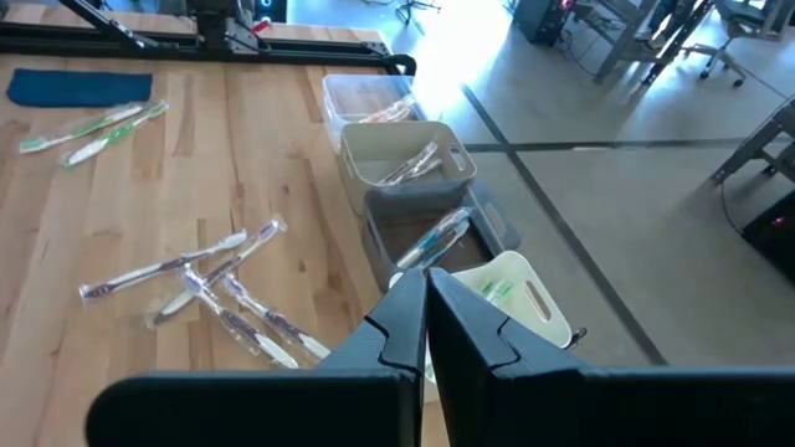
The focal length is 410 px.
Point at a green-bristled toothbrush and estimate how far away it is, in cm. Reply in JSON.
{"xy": [78, 155], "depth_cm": 57.4}
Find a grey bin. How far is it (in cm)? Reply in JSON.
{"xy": [404, 209], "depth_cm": 60.2}
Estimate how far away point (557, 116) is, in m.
2.719
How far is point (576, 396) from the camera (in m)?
0.039
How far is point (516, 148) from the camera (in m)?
2.355
